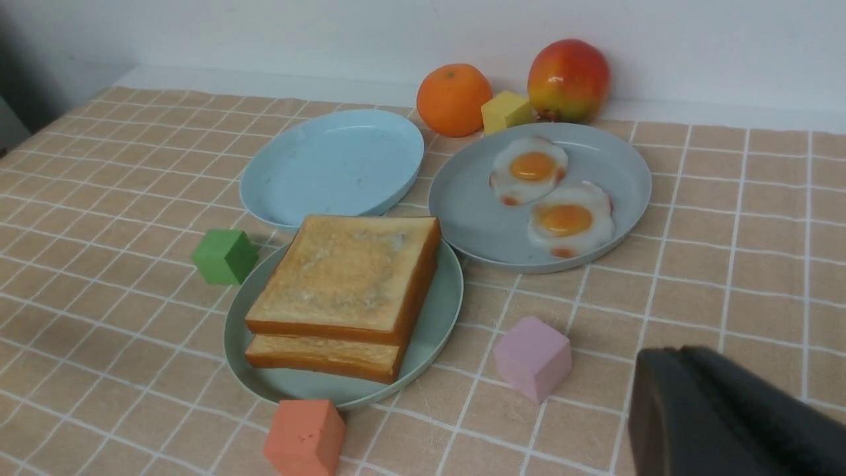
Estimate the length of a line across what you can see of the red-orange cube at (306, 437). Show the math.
Physical size ~ 4.9 cm
Edges: (267, 437), (344, 437)
Size in the image = 344 - 267 = 77 px
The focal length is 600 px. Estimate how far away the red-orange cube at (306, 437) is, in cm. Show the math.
Depth = focal length * physical size / size in the image = 600 * 4.9 / 77 = 38.2 cm
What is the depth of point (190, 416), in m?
0.441
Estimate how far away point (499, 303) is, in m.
0.453
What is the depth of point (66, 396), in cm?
48.2
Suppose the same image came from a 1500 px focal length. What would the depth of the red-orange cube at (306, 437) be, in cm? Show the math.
Depth = focal length * physical size / size in the image = 1500 * 4.9 / 77 = 95.5 cm
